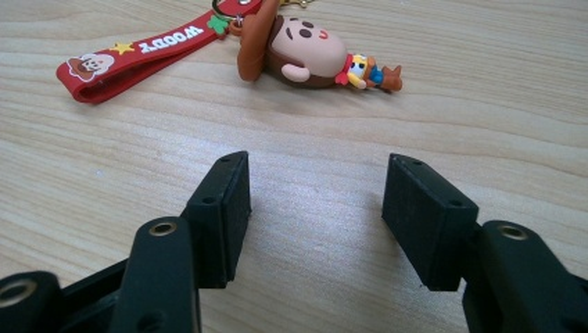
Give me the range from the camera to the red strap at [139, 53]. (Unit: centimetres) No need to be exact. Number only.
14
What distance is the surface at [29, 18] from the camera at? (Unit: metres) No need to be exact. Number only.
0.16
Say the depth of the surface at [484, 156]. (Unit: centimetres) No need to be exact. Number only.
12
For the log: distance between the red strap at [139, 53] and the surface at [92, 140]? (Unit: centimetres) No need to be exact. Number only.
4
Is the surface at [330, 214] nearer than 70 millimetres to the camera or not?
No
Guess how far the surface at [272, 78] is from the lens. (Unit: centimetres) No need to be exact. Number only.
14
